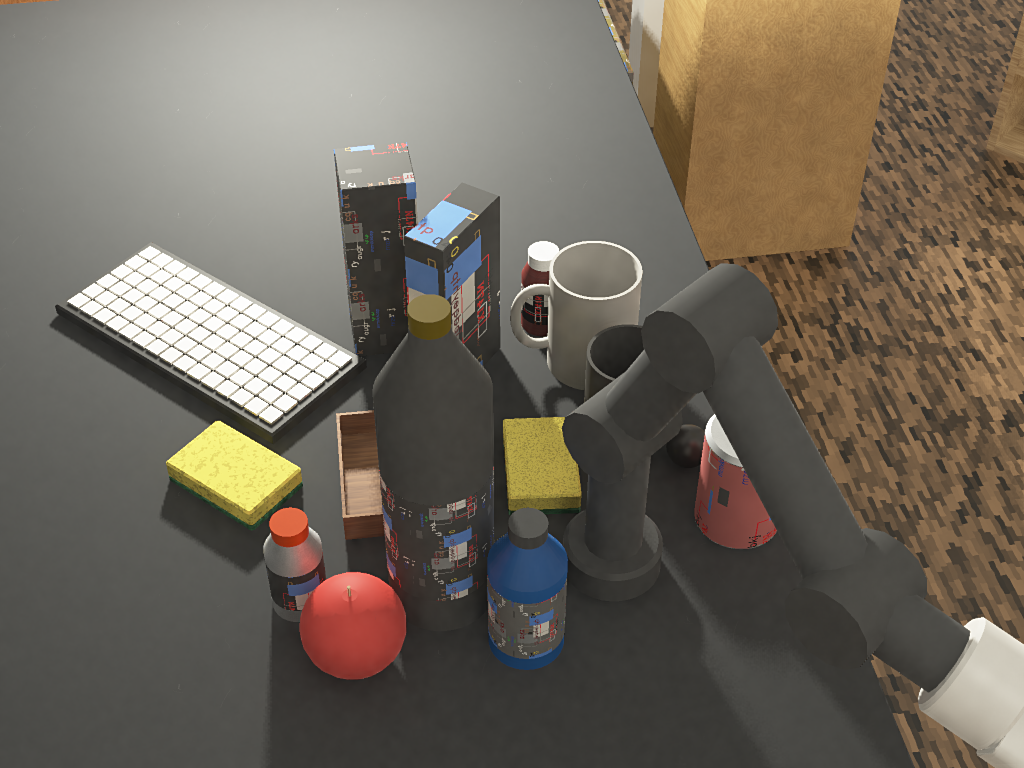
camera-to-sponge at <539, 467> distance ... 1.29 meters
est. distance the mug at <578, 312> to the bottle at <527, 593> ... 0.33 meters
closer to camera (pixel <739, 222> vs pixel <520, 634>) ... Pixel <520, 634>
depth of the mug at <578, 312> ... 1.33 meters
